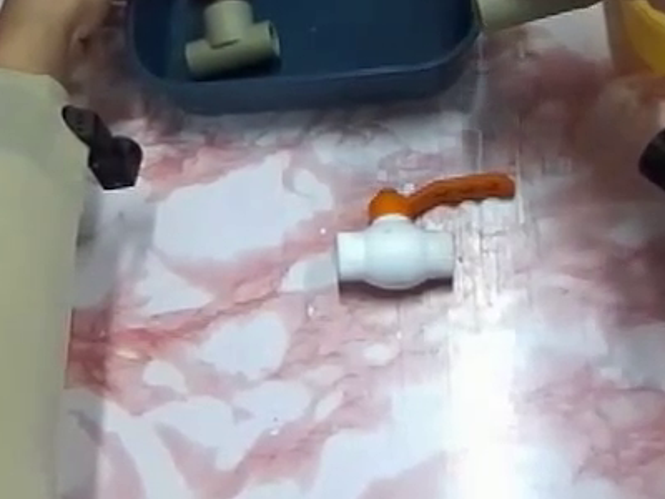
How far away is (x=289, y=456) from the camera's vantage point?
1.787ft

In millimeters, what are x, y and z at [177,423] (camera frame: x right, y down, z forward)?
(-97, 106, 559)

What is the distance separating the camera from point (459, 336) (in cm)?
55.5

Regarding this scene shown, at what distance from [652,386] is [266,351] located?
22.9 centimetres

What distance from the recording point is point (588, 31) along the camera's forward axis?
61.6 cm

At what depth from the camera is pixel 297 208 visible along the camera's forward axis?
1.956 feet

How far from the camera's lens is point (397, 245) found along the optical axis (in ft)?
1.770

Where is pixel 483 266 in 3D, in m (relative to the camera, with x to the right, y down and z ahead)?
(0.095, 0.009, 0.566)

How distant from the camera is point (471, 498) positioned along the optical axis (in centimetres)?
52.6

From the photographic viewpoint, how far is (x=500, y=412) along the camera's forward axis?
1.762 feet

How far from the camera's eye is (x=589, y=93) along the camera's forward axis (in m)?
0.597

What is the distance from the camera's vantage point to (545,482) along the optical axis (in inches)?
20.60

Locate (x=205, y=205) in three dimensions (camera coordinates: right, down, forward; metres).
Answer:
(-0.088, -0.031, 0.605)

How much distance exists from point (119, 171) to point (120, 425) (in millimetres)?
159
